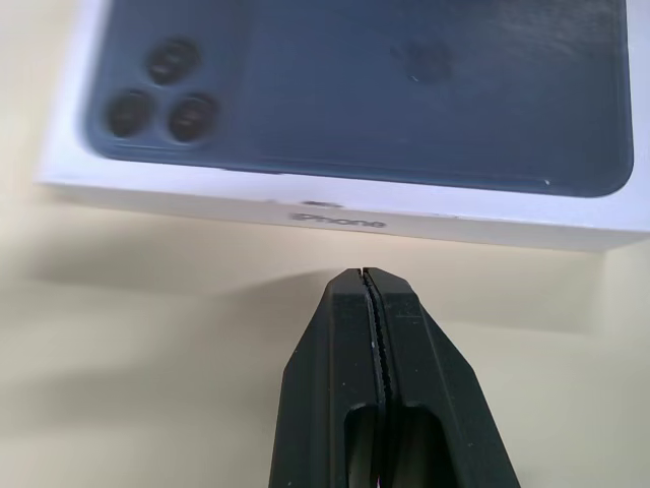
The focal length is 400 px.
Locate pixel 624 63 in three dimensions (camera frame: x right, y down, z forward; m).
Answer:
(0.074, -0.045, 0.098)

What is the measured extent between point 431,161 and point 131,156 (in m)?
0.077

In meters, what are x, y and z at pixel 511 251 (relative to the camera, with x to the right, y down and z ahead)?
(0.054, 0.002, 0.116)

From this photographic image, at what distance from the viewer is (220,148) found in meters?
0.103

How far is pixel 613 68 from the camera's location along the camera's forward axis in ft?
0.322

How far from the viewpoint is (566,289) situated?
0.115m

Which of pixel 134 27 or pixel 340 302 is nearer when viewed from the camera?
pixel 340 302

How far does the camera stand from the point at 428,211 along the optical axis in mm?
97

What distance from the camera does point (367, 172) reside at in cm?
9.9

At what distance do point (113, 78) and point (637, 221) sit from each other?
138mm

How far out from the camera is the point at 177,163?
0.338 feet

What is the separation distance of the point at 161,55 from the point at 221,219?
48 mm

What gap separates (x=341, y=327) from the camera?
69 millimetres

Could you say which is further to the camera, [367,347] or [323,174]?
[323,174]

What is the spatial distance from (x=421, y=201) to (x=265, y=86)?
50 millimetres

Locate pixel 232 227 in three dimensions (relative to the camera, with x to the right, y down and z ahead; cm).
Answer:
(-2.8, -0.6, 12.0)

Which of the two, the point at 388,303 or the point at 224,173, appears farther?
the point at 224,173

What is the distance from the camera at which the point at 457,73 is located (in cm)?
10.1

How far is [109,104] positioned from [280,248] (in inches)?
2.40

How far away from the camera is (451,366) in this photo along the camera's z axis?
0.064 m

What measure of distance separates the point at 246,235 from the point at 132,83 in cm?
5.1
